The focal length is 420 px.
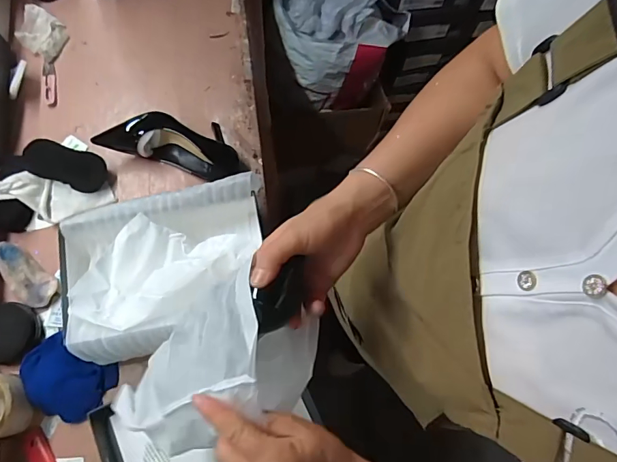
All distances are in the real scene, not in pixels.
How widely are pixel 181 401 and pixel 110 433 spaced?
1.077 feet

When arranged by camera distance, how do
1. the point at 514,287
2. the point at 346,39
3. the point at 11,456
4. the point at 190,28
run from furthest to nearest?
1. the point at 346,39
2. the point at 190,28
3. the point at 11,456
4. the point at 514,287

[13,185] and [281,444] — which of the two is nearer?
[281,444]

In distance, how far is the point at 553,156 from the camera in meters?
0.256

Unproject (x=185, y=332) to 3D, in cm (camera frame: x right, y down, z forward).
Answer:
(-12.3, 10.1, 40.7)

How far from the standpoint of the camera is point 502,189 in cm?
28.5

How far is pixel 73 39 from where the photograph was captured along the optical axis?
0.798 m

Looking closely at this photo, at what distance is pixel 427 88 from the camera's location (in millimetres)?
412

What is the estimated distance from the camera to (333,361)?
1.205m

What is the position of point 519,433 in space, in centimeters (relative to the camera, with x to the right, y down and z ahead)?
(12.6, 12.3, 25.9)

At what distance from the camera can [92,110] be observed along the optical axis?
763 mm

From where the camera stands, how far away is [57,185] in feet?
2.257

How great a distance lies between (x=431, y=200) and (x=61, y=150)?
0.623 m

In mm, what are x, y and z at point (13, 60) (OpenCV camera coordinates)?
(-569, -328, 782)

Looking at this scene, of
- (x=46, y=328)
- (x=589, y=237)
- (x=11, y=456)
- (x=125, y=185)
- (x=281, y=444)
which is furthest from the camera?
(x=125, y=185)

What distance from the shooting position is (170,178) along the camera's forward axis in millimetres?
735

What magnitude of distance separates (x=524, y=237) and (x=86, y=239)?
1.909 feet

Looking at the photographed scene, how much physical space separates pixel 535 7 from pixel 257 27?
0.691 meters

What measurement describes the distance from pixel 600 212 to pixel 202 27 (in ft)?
2.587

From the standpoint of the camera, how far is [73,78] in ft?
2.552

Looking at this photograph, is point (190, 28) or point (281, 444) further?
point (190, 28)

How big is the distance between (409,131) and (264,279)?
0.632 feet

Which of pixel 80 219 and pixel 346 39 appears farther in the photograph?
pixel 346 39
